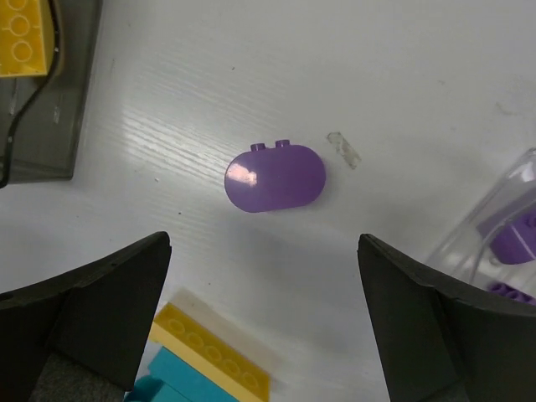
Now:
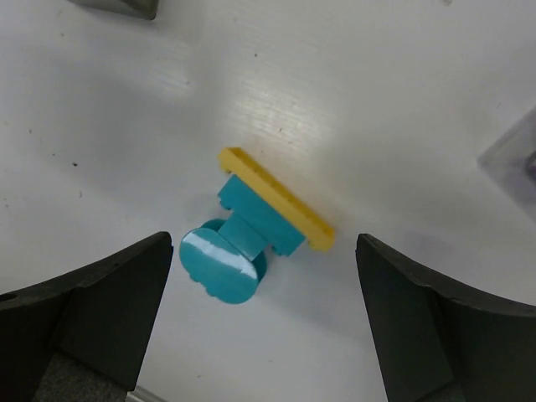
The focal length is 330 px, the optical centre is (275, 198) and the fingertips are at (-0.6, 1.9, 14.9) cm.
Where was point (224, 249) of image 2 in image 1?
out of view
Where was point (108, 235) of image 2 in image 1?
out of view
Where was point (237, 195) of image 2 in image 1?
[168, 366]
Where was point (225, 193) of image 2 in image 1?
[155, 365]
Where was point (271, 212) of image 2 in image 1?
[204, 381]
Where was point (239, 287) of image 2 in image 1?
out of view
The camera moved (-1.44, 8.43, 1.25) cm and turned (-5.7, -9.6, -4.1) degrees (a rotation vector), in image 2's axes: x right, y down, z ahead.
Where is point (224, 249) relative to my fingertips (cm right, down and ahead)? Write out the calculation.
Same point in image 1: out of view, so can't triangulate
Depth by eye ≈ 22.3 cm
Right of the camera = (x − centre x) × depth / focal length = (224 − 275) × 22.3 / 330 = -3.4 cm
Down from the camera = (y − centre y) × depth / focal length = (249 − 198) × 22.3 / 330 = 3.4 cm
Offset = (right, down, depth) − fingertips = (-3.4, 3.4, 22.3) − (-0.6, 1.9, 14.9) = (-2.8, 1.5, 7.4) cm
Would closing now pinch that exact spot? no
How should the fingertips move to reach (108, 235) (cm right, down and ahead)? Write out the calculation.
Same point in image 1: out of view, so can't triangulate
Depth by eye ≈ 27.5 cm
Right of the camera ≈ -14.1 cm
Down from the camera ≈ 3.1 cm
Offset = (right, down, depth) − fingertips = (-14.1, 3.1, 27.5) − (-0.6, 1.9, 14.9) = (-13.5, 1.2, 12.6) cm
Would closing now pinch that exact spot? no
